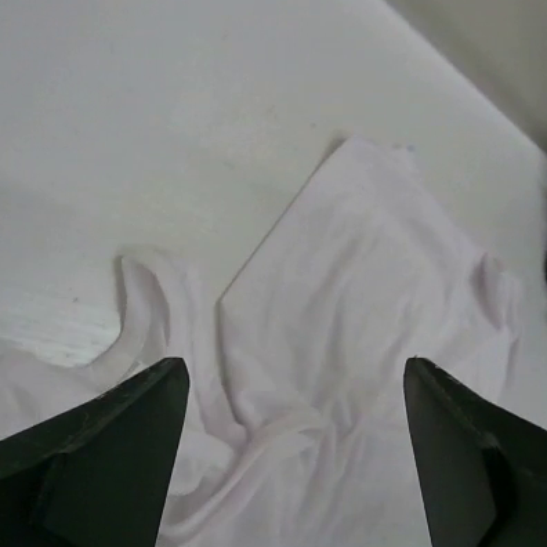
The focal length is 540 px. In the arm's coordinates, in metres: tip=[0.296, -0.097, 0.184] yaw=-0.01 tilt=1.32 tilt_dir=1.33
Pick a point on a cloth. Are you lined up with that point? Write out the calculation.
Cloth: at (365, 281)
Where the gripper would land if it went straight down: (73, 429)
Offset right in the image ≈ 0.206 m
Offset up in the image ≈ 0.135 m
Image right, in the arm's axes = (cos(yaw), sin(yaw)) = (cos(-0.01), sin(-0.01)) = (1.000, -0.010)
Image up, in the arm's axes = (-sin(yaw), cos(yaw)) = (0.010, 1.000)
Move = offset right × image right + offset up × image up = 0.206 × (1.000, -0.010) + 0.135 × (0.010, 1.000) = (0.207, 0.133) m
Target = tip + move = (0.296, -0.097) + (0.207, 0.133) = (0.503, 0.036) m
Distance to move = √(0.207² + 0.133²) = 0.246 m
Lined up (within 0.02 m)? 0.246 ≥ 0.02, so no
